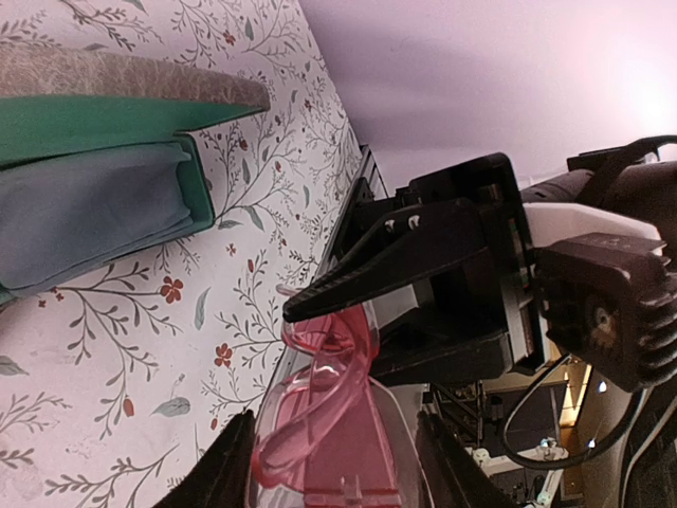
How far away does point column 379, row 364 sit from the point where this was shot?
5.2 in.
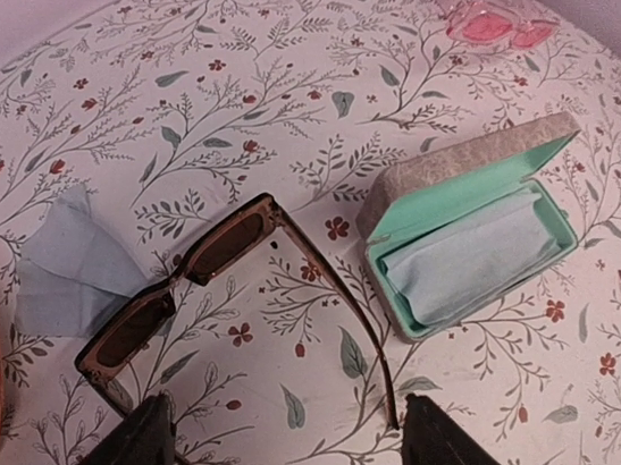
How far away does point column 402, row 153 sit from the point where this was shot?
11.4 in.
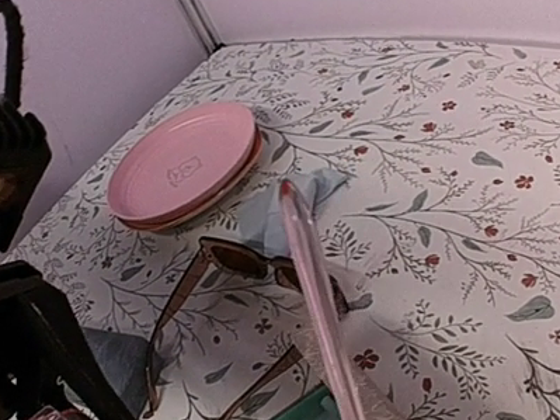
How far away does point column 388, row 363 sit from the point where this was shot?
12.2 in.
